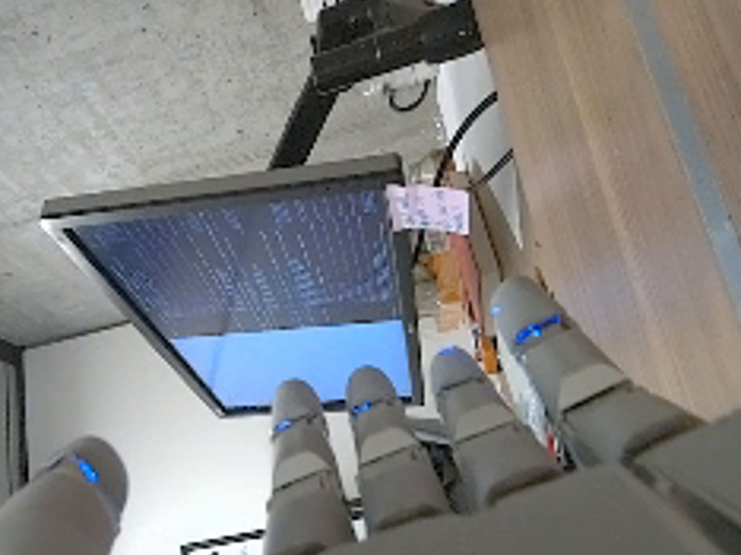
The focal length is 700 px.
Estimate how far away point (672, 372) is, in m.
0.316
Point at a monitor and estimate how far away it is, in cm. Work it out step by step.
Location: (254, 280)
Endpoints: (119, 303), (406, 277)
Size in the image = sqrt((406 - 119)**2 + (303 - 277)**2) = 288 px
True size ~ 35.4 cm
Depth = focal length * true size / size in the image = 700 * 35.4 / 288 = 86.0 cm
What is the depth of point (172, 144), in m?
1.662
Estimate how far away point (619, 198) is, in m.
0.338
